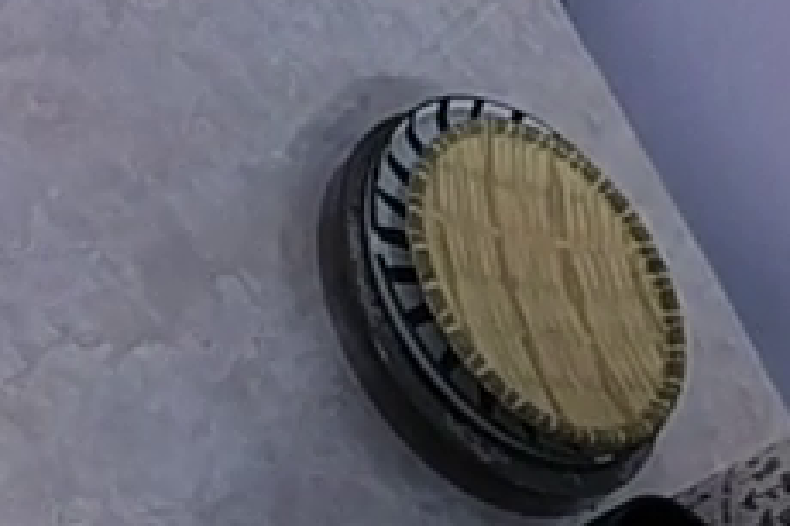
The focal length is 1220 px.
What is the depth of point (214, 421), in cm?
45.7
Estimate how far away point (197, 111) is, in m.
0.531
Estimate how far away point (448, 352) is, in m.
0.535
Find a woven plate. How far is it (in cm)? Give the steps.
Pixel: (547, 280)
Edges: (440, 138), (654, 433)
Size in the image = sqrt((654 - 440)^2 + (433 - 138)^2) = 364 px
Actual size ≈ 17.6 cm
Depth = focal length * actual size / size in the image = 1220 * 17.6 / 364 = 59.0 cm
